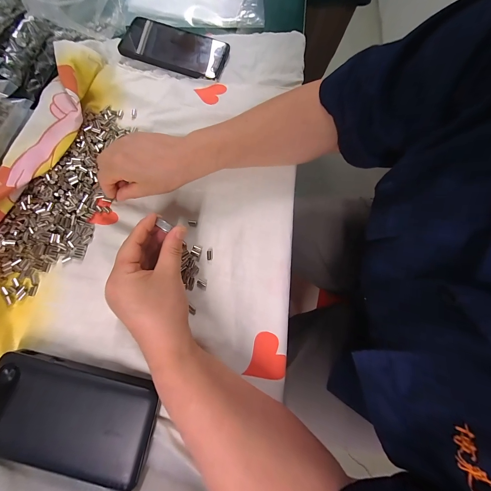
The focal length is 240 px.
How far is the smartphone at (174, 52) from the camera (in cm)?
37.8
